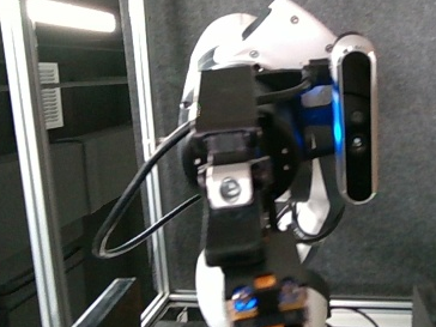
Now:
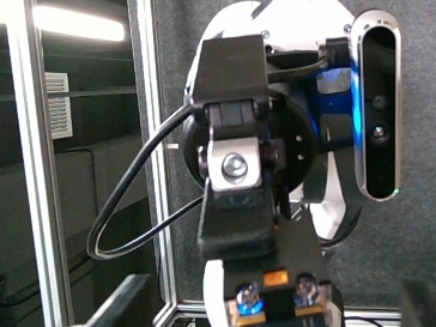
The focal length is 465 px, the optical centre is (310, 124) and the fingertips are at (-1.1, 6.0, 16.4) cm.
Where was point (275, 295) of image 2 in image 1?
[264, 294]
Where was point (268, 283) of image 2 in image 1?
[259, 285]
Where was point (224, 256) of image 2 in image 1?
[223, 264]
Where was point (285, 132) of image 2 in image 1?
[272, 147]
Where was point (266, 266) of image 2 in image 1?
[257, 271]
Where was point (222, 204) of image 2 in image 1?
[220, 219]
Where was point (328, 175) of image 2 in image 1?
[313, 178]
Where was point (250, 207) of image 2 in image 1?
[244, 222]
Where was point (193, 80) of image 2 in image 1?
[192, 114]
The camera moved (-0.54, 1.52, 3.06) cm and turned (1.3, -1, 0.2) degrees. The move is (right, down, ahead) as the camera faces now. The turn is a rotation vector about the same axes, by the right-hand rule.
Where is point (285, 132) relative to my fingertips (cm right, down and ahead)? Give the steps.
Same point in image 1: (272, 147)
Lens distortion: small
Without the rotation = (272, 147) rotated by (-1.3, 1, -0.2) degrees = (280, 158)
Parallax in y = 158 - 132 = 26 px
Pixels from centre = 158 - 124 = 34 px
Depth = (focal length * move down - pixels from centre * move ahead) / parallax = (465 * 1.52 - 34 * 3.06) / 26 = (706.8 - 104.04) / 26 = 602.76 / 26 = 23.2 cm
Right of the camera = (x - centre x) * depth / focal length = (285 - 310) * 23.2 / 465 = -1.2 cm
Down from the camera = (y - centre y) * depth / focal length = (132 - 124) * 23.2 / 465 = 0.4 cm
From the fingertips = (right, down, depth) - fingertips = (-1.2, 0.4, 23.2) - (-1.1, 6.0, 16.4) = (-0.1, -5.6, 6.8) cm
If I closed now, would that point be between the fingertips? no
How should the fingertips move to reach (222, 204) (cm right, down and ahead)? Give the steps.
Same point in image 1: (220, 219)
Lens distortion: small
Without the rotation = (220, 219) rotated by (-1.3, 1, -0.2) degrees = (228, 230)
Parallax in y = 230 - 204 = 26 px
Pixels from centre = 230 - 124 = 106 px
Depth = (focal length * move down - pixels from centre * move ahead) / parallax = (465 * 1.52 - 106 * 3.06) / 26 = (706.8 - 324.36) / 26 = 382.44 / 26 = 14.7 cm
Right of the camera = (x - centre x) * depth / focal length = (222 - 310) * 14.7 / 465 = -2.8 cm
Down from the camera = (y - centre y) * depth / focal length = (204 - 124) * 14.7 / 465 = 2.5 cm
From the fingertips = (right, down, depth) - fingertips = (-2.8, 2.5, 14.7) - (-1.1, 6.0, 16.4) = (-1.7, -3.5, -1.7) cm
If I closed now, would that point be between the fingertips? no
